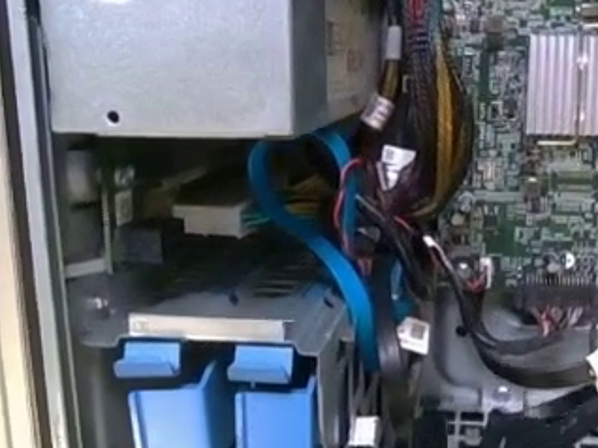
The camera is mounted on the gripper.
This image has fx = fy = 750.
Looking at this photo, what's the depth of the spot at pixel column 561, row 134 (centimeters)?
About 29.9 centimeters

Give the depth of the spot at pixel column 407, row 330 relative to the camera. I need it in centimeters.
About 26.4 centimeters

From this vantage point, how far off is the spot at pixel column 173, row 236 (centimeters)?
About 23.2 centimeters

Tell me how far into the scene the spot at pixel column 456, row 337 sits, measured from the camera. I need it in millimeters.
About 346 millimeters

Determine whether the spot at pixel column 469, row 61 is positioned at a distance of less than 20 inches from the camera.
Yep

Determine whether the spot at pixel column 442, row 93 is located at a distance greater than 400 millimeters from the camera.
Nope

